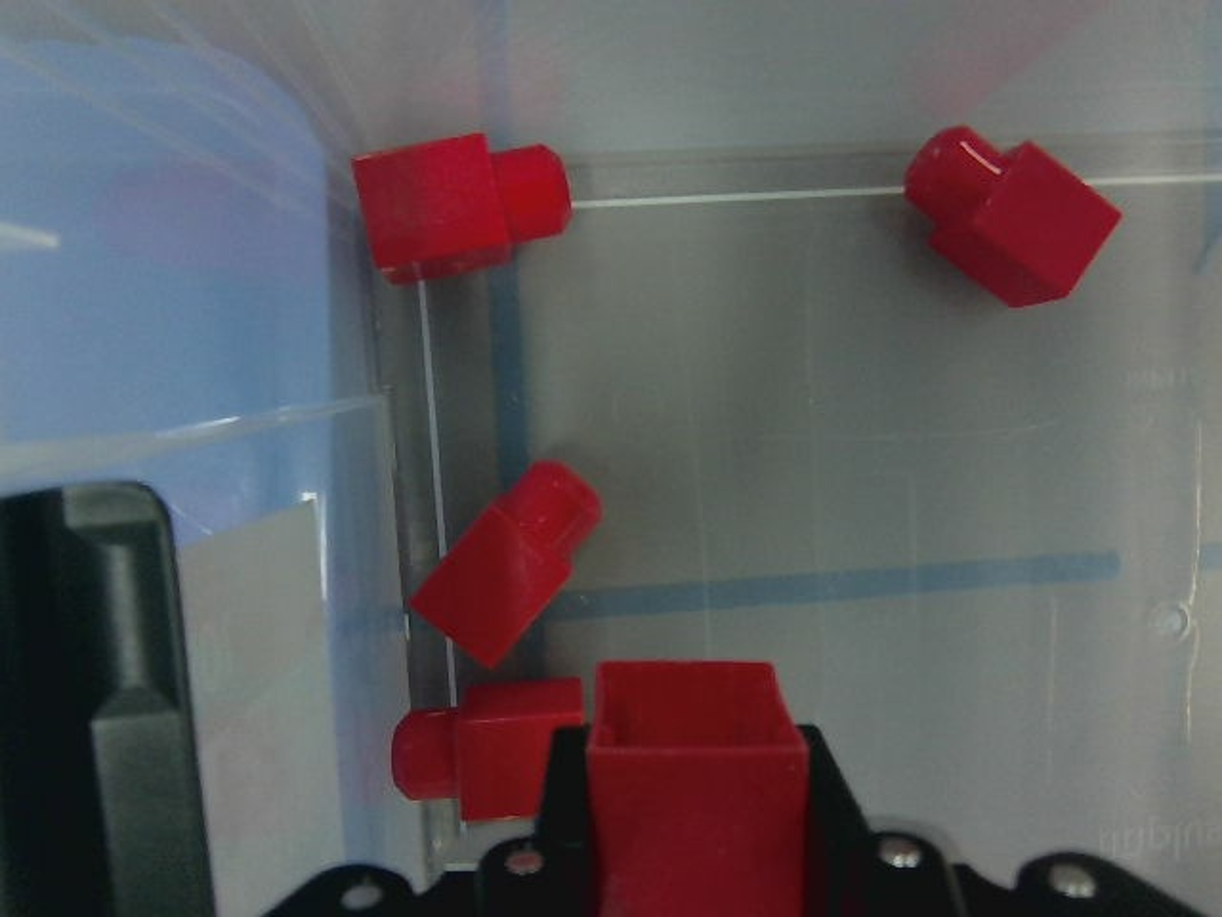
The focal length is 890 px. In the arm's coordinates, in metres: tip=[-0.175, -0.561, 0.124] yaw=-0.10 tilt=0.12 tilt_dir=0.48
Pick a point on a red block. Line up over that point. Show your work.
Red block: at (688, 763)
Spot straight below the gripper: (684, 779)
Error right in the image ~ -0.003 m
Error up in the image ~ 0.014 m
Image right, in the arm's axes = (cos(yaw), sin(yaw)) = (cos(-0.10), sin(-0.10)) = (0.995, -0.100)
Image up, in the arm's axes = (-sin(yaw), cos(yaw)) = (0.100, 0.995)
Move = error right * image right + error up * image up = -0.003 * (0.995, -0.100) + 0.014 * (0.100, 0.995) = (-0.002, 0.014) m
Target = tip + move = (-0.175, -0.561) + (-0.002, 0.014) = (-0.177, -0.547) m
Distance to move = sqrt((-0.002)**2 + 0.014**2) = 0.014 m
Already lined up (within 0.02 m)? 0.014 < 0.02, so yes
